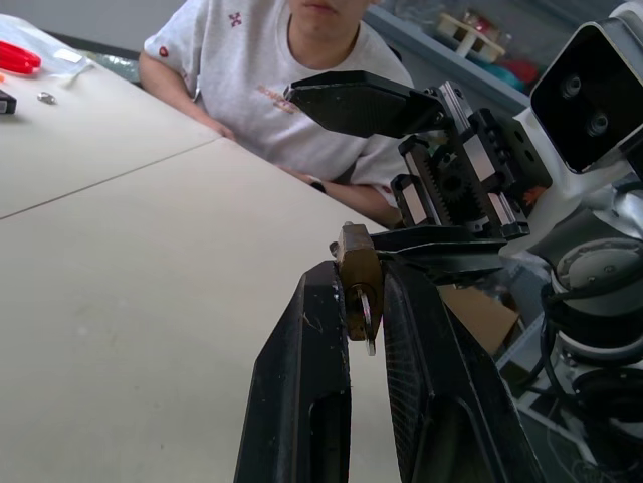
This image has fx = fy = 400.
| range the spot at pixel <491, 152> to the spot at pixel <304, 155> (centimetres) | 63.6 |
| which farther the spot at pixel <545, 342> vs the spot at pixel <279, 17> | spot at pixel <279, 17> |
| the spot at pixel <279, 17> to the spot at pixel <545, 342> straight line (centimetres) | 66.7 |
| the spot at pixel <422, 96> depth estimate (centimetres) | 16.4 |
| dist the spot at pixel <93, 357> to the spot at pixel <422, 96> (centimetres) | 21.4 |
| the spot at pixel <304, 155> camera range (centimetres) | 76.3 |
